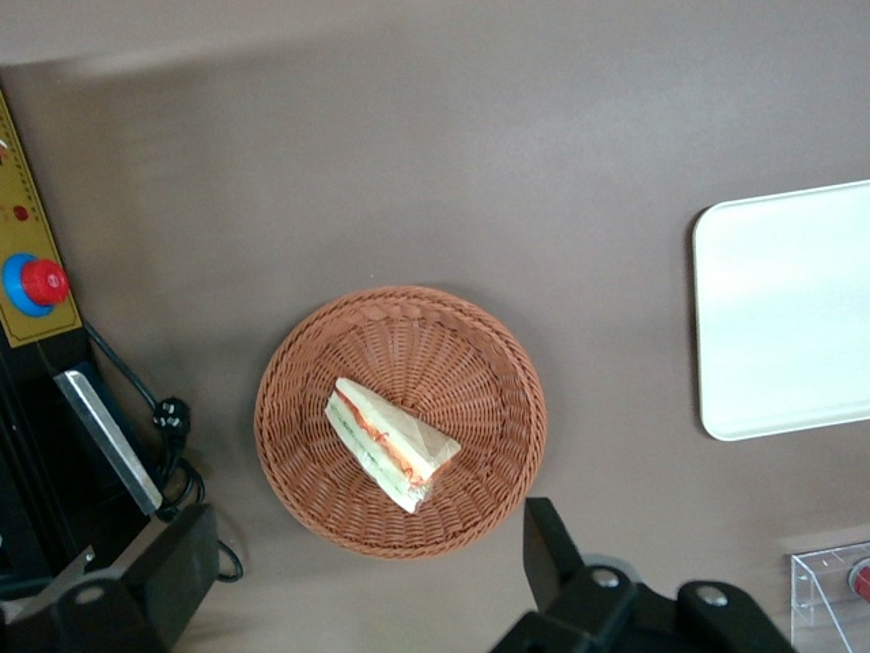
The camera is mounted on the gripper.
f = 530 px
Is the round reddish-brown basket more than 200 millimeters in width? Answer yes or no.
yes

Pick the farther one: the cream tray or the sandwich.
cream tray

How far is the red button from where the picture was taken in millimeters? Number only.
470

